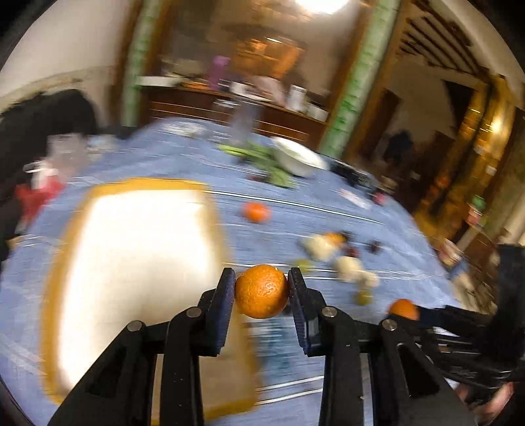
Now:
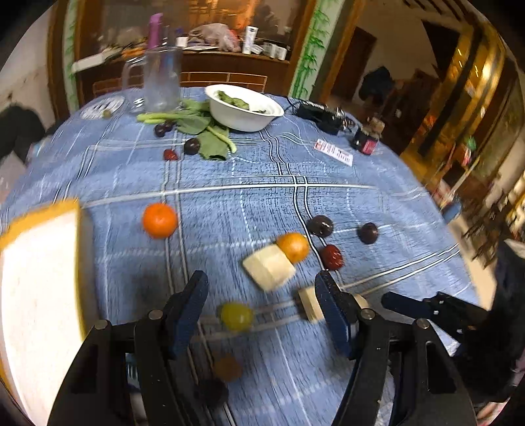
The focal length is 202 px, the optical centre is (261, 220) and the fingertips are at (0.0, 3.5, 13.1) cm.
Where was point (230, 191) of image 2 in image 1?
[292, 206]
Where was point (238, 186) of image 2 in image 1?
[297, 204]
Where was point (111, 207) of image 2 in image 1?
[216, 196]
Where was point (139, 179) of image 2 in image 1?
[235, 186]
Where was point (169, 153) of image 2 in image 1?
[250, 177]
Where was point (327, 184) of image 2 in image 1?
[351, 215]
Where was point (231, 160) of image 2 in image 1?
[291, 190]
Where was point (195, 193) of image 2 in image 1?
[272, 202]
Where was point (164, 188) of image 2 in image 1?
[252, 195]
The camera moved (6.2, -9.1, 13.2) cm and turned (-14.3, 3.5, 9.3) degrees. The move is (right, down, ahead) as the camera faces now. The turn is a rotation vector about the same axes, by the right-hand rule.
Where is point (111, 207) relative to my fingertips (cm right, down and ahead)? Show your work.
Match in image 1: (216, 196)
Lens distortion: too large to triangulate
Depth: about 17.9 cm
Right of the camera: about -16.8 cm
Down from the camera: about -1.5 cm
From the fingertips = (right, down, depth) - fingertips = (-16.8, -1.5, 17.9) - (0.0, 3.5, 13.1) = (-16.8, -5.0, 4.8) cm
Would closing now pinch that exact spot? no
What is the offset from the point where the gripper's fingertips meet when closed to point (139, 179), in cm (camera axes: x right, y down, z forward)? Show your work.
Match in image 1: (235, 186)
Lens distortion: too large to triangulate
Depth: about 21.0 cm
Right of the camera: about -14.8 cm
Down from the camera: about -5.0 cm
From the fingertips = (right, down, depth) - fingertips = (-14.8, -5.0, 21.0) - (0.0, 3.5, 13.1) = (-14.8, -8.5, 7.9) cm
Would closing now pinch that exact spot? no
